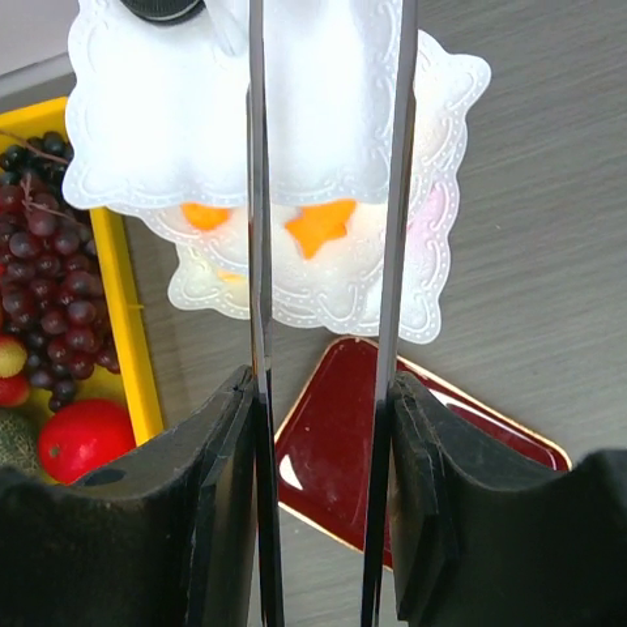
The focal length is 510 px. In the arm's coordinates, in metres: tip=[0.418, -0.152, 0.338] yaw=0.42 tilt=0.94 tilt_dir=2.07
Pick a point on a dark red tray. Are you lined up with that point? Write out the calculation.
Dark red tray: pixel (324, 440)
Where the gripper would land, going straight down: (370, 358)
Gap right in the image ≈ -0.042 m
Gap up in the image ≈ -0.075 m
Image right, in the arm's axes = (cos(yaw), sin(yaw)) = (cos(0.42), sin(0.42)) = (0.913, 0.408)
Image up, in the arm's axes = (-sin(yaw), cos(yaw)) = (-0.408, 0.913)
Move = gap right × image right + gap up × image up = -0.042 × (0.913, 0.408) + (-0.075) × (-0.408, 0.913) = (-0.008, -0.086) m
Target = tip + move = (0.418, -0.152) + (-0.008, -0.086) = (0.410, -0.238) m
Length of the move = √((-0.008)² + (-0.086)²) = 0.086 m
Lined up (within 0.02 m)? 0.086 ≥ 0.02, so no
